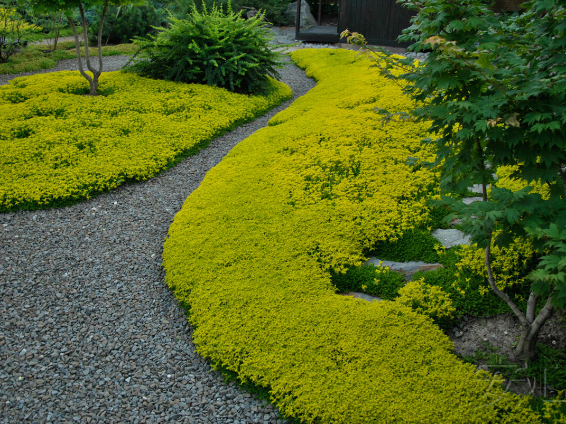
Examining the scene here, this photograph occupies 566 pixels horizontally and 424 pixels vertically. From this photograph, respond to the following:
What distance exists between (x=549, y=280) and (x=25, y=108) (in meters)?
9.75

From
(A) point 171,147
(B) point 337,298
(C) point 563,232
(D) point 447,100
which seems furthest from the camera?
(A) point 171,147

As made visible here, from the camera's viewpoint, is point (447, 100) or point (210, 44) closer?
point (447, 100)

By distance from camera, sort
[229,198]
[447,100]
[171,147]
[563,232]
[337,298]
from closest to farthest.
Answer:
[563,232] < [447,100] < [337,298] < [229,198] < [171,147]

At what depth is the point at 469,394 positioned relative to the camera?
348 cm

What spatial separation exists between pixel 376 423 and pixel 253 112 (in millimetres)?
7679

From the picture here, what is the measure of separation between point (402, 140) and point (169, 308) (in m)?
4.87

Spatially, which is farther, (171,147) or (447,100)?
(171,147)

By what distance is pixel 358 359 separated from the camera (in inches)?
150

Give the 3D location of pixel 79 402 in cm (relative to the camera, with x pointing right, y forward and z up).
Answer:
(-177, 368, -166)

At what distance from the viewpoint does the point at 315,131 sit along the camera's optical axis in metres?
7.86

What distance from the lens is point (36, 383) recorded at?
383 cm

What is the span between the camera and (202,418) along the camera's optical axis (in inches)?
140

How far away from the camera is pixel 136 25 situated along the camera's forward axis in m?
17.6

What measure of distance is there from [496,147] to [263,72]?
8.50 meters

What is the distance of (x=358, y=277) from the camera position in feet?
15.6

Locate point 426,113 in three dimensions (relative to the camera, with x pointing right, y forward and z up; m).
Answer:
(1.20, 3.56, 0.83)

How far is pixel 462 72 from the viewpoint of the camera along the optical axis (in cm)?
318

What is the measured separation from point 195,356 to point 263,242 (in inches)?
64.6

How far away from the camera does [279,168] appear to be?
6.83 metres

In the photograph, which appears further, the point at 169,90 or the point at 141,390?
the point at 169,90

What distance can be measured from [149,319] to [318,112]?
5771 millimetres

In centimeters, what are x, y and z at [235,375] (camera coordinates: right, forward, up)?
(-44, 389, -149)
